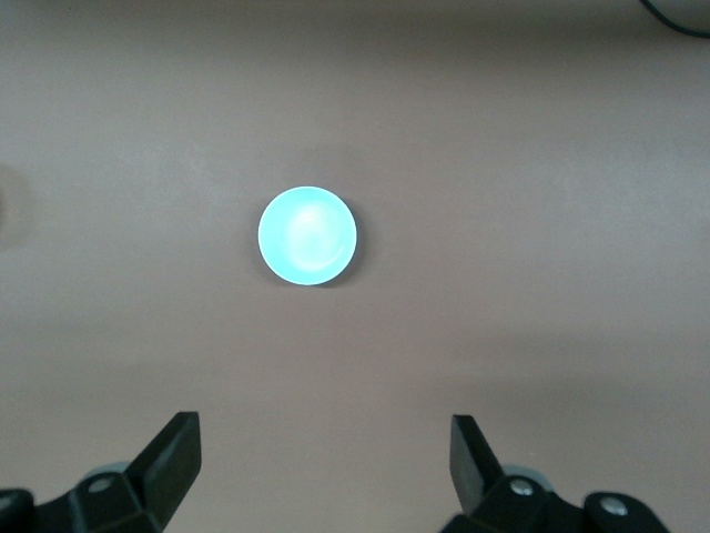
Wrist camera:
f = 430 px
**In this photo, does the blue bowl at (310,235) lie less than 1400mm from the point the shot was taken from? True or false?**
true

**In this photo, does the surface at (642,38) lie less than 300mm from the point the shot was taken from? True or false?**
false

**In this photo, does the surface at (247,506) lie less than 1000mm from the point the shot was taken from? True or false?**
true

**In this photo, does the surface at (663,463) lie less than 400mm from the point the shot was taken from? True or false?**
false

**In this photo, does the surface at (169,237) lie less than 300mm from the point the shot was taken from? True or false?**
false

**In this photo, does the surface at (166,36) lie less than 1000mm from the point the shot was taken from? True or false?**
true

